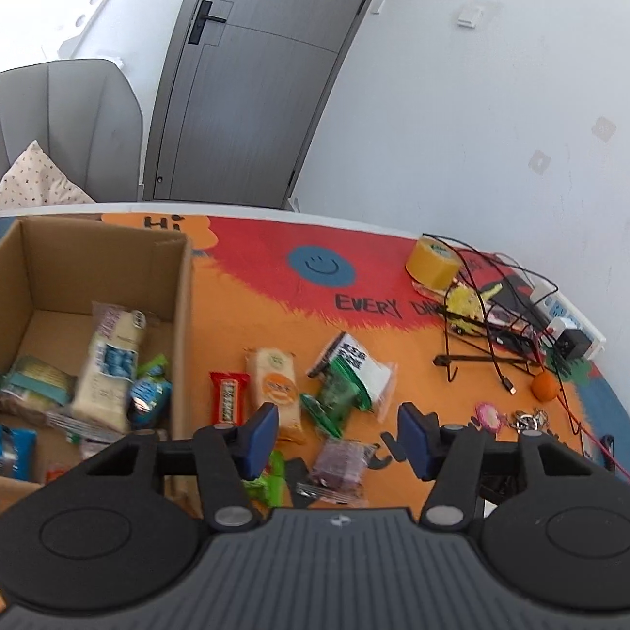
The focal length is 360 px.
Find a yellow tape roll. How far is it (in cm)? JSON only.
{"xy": [433, 265], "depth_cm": 51.8}
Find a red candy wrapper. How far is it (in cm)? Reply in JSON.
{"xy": [231, 385], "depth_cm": 27.1}
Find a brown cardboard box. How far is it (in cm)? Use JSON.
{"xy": [29, 303], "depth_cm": 22.7}
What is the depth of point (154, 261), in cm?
25.4
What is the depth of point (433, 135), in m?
1.039
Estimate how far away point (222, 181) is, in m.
1.822
